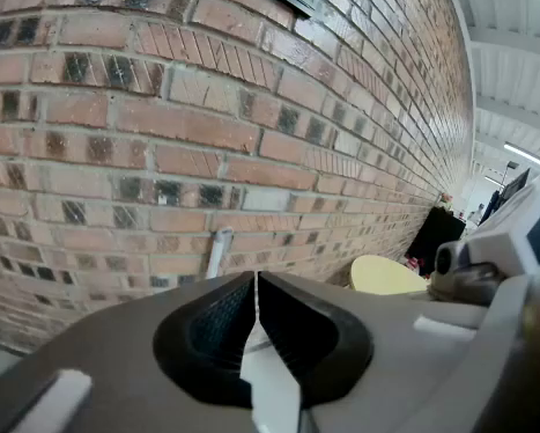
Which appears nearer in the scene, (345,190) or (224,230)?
(224,230)

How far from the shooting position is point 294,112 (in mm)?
308

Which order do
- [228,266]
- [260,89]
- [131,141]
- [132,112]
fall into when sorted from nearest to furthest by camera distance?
[132,112] → [131,141] → [260,89] → [228,266]

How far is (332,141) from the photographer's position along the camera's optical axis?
1.294 feet

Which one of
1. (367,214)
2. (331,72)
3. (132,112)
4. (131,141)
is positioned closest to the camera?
(132,112)

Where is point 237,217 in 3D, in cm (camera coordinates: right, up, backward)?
(-7.1, -0.2, -38.1)

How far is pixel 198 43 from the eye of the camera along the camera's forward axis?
17.1 centimetres

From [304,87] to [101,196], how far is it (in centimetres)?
43.0

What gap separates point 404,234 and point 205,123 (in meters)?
1.659

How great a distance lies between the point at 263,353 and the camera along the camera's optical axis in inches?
38.01

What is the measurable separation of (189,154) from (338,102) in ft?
1.145

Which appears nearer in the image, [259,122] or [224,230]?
[259,122]

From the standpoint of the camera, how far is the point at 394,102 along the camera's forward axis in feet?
1.447

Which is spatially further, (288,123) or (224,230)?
(224,230)

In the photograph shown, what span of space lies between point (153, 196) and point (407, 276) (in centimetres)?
127.7

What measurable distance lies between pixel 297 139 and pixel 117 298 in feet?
1.913

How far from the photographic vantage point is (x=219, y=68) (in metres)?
0.207

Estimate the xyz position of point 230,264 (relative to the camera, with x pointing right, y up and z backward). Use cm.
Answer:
(-10.2, -12.8, -45.1)

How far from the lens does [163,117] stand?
212 mm

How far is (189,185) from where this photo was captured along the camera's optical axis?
0.292 meters

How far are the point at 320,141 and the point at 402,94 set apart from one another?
43.7 centimetres

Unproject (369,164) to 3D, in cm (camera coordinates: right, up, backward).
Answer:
(33.5, 16.4, -52.6)

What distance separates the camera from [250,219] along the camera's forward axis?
0.401 m
